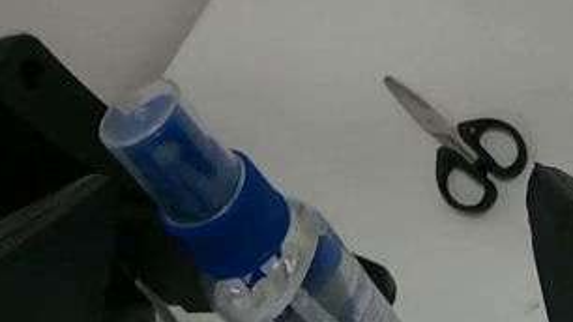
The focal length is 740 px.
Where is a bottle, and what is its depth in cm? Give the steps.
Position in the image: (283, 281)
Edges: (221, 317), (321, 218)
Span in the image = sqrt((321 - 221)**2 + (317 - 218)**2) = 141 px
Physical span ~ 3.0 cm
Depth = focal length * physical span / span in the image = 740 * 3.0 / 141 = 15.7 cm
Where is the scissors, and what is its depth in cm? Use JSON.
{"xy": [463, 156], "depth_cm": 48.6}
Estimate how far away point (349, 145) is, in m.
0.57
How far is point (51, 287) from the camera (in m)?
0.12
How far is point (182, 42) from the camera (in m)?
0.87
